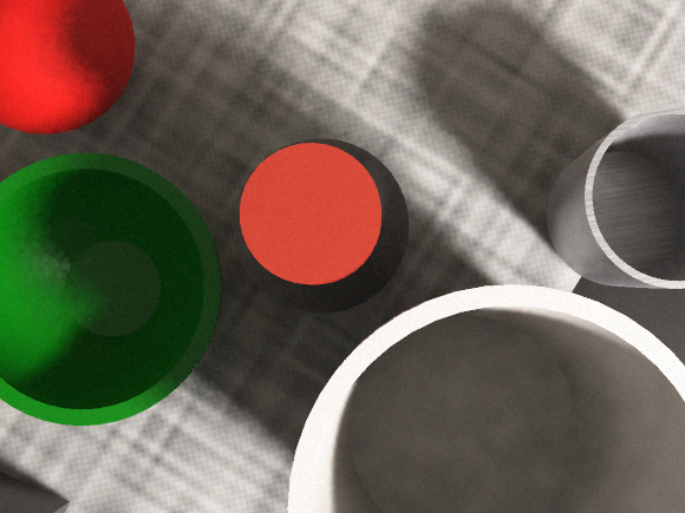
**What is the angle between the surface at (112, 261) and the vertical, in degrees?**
~90 degrees

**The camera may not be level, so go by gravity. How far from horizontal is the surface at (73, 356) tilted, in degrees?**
~44 degrees

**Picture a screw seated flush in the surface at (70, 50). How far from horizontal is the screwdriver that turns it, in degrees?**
~53 degrees

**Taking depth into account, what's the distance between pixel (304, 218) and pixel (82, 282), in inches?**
~6 in

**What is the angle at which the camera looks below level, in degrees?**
~87 degrees

